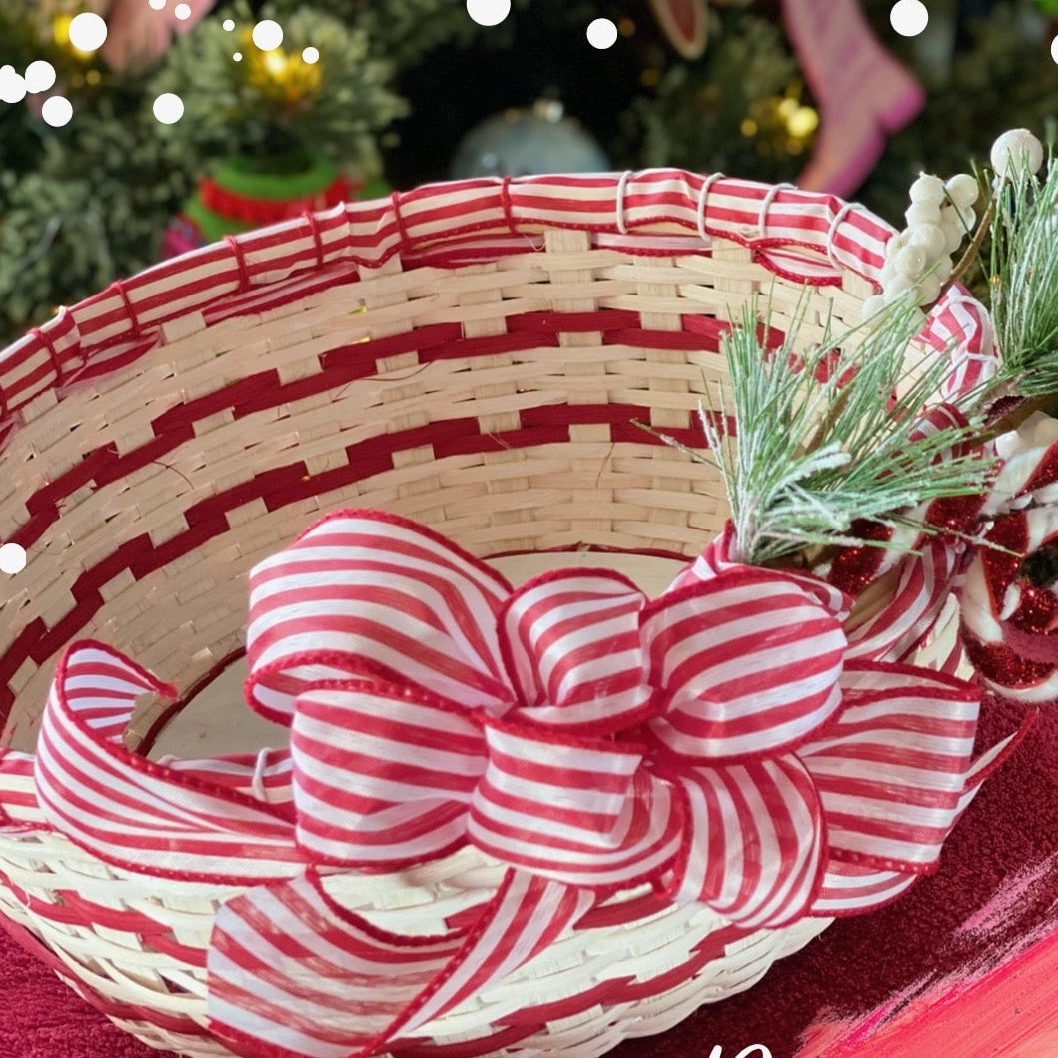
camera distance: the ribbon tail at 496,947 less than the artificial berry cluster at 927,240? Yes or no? yes
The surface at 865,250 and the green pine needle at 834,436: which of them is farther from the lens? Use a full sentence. Between the surface at 865,250 and the green pine needle at 834,436, the greater distance from the camera belongs to the surface at 865,250.
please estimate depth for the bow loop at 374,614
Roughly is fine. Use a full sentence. The image puts the bow loop at 374,614 at a depth of 0.71 m.
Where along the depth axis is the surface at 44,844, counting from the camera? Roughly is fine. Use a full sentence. The range from the camera to the surface at 44,844 is 0.75 m.
